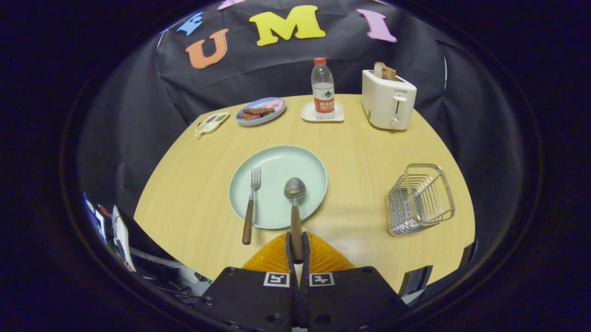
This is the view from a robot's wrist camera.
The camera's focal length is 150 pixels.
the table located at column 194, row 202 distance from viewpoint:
307 mm
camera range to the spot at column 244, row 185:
315 mm
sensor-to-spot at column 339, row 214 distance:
248 mm
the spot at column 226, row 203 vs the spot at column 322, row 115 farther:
the spot at column 322, row 115
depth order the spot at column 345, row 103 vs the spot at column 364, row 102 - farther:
the spot at column 345, row 103
